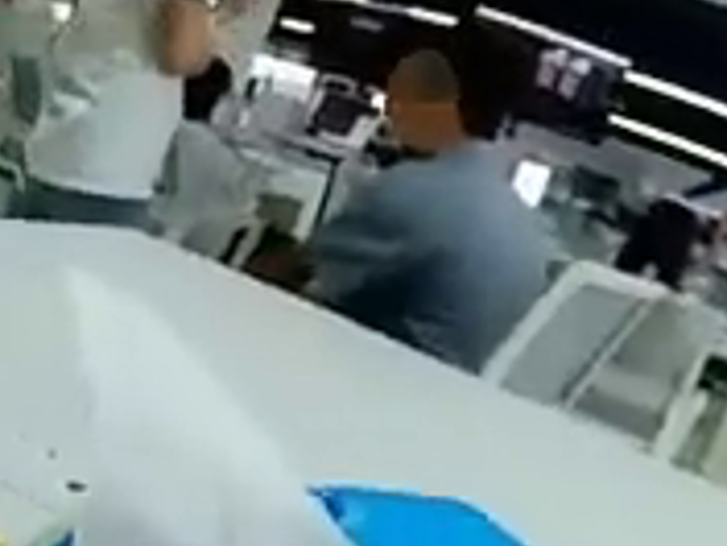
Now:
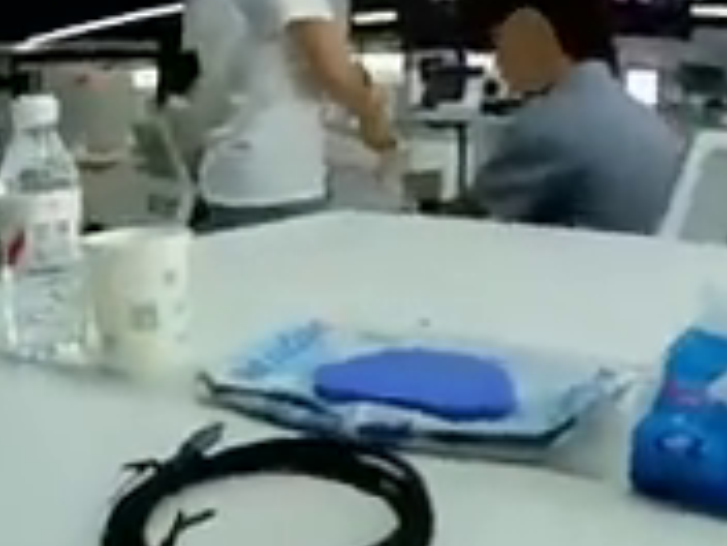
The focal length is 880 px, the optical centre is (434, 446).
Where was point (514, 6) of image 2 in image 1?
[422, 52]
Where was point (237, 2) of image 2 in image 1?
out of view
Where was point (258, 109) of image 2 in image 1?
[103, 80]
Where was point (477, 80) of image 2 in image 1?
[369, 120]
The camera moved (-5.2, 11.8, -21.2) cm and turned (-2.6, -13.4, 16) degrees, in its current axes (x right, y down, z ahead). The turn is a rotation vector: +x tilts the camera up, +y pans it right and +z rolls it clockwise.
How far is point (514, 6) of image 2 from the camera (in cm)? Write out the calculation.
Match in image 1: (422, 52)
Lens distortion: too large to triangulate
Depth ≈ 169.4 cm
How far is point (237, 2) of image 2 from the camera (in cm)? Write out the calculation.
Match in image 1: out of view, so can't triangulate
Depth ≈ 153.1 cm
